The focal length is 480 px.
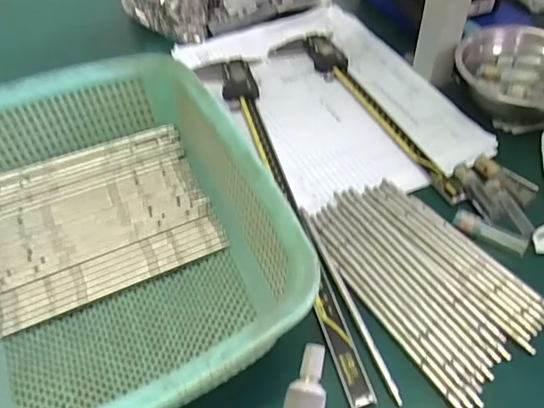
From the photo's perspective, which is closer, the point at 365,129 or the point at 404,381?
the point at 404,381

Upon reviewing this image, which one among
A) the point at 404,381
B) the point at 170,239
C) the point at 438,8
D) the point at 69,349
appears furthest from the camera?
the point at 438,8

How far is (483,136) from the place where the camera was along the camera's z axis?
0.416m

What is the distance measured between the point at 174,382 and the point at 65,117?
0.928 ft

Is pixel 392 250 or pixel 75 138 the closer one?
pixel 392 250

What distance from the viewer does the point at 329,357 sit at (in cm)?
30.5

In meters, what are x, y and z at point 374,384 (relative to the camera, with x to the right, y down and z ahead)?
(0.064, 0.113, 0.292)

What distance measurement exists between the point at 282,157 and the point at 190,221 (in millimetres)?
103

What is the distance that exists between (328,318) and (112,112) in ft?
0.853

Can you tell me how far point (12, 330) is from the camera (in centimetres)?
33.0

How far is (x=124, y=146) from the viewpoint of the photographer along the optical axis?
422mm

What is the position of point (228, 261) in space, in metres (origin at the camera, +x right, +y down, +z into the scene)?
(-0.031, 0.043, 0.355)

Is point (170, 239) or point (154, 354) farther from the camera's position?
point (170, 239)

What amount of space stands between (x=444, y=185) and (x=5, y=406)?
1.133ft

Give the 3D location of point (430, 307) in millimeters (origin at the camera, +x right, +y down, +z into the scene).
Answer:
(109, 71, 318)

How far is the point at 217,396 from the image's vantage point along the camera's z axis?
302mm

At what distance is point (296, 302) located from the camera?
0.799 feet

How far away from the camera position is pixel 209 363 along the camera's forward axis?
8.84 inches

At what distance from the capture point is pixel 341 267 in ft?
1.137

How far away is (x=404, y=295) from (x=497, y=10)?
0.349 m

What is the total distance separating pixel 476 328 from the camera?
305 mm

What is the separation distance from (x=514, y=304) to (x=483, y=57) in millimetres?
254

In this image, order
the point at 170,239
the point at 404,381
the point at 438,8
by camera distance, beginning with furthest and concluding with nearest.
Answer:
the point at 438,8
the point at 170,239
the point at 404,381
